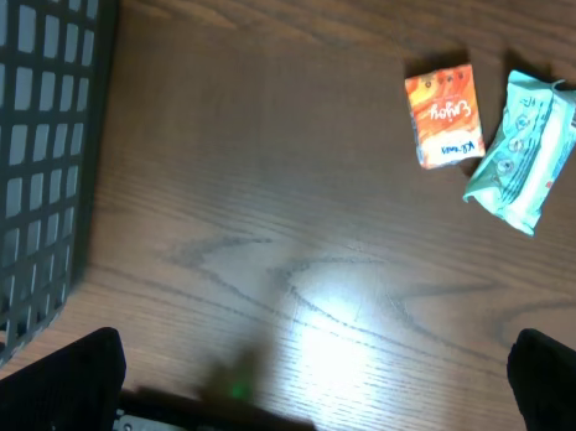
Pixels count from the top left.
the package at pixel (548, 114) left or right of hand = right
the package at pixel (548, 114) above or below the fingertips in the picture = above
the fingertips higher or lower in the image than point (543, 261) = lower
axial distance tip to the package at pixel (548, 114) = 25 centimetres
